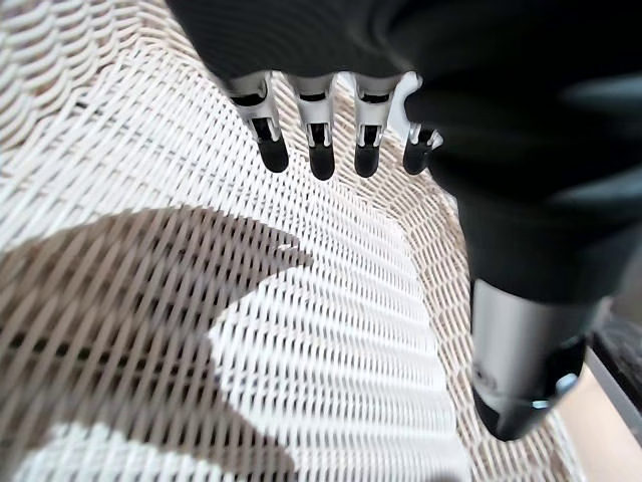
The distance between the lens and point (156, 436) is 0.104 m.
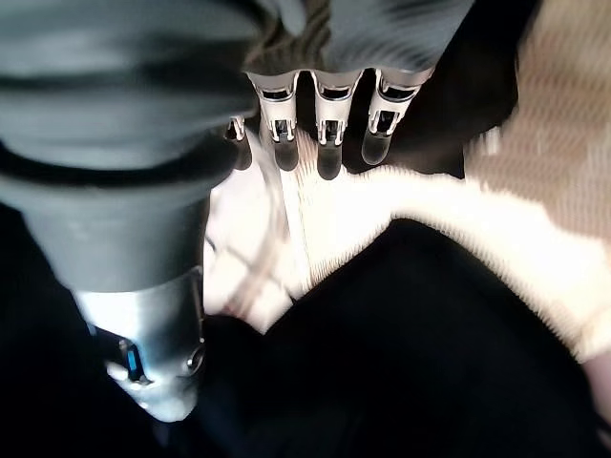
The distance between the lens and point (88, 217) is 0.062 m.
